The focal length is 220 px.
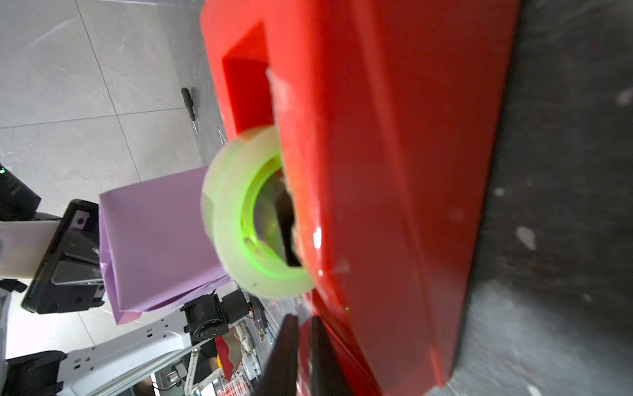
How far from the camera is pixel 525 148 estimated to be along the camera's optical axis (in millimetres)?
63

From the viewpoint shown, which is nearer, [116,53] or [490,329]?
[490,329]

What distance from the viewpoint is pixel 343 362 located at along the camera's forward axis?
8.5cm

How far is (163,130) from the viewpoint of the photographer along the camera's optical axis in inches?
27.20

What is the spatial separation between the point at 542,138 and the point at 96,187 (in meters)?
0.866

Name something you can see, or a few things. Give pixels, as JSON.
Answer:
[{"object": "green roll", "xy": [232, 223]}, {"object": "red tape dispenser", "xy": [376, 172]}]

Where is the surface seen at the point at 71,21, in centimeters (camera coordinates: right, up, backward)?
(-58.9, 42.3, -56.4)

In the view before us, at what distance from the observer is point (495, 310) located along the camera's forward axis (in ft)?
0.270

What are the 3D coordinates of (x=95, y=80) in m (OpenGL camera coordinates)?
(-0.562, 0.301, -0.599)

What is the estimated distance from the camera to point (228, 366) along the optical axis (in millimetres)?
896

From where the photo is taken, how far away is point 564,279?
0.064m

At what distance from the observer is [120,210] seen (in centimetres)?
14.4

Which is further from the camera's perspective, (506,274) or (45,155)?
(45,155)

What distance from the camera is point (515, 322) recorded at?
0.255 ft

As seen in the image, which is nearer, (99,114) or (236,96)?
(236,96)

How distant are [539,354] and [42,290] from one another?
33.7 cm

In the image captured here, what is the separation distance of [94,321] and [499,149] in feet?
3.191

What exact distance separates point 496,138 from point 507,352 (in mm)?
75
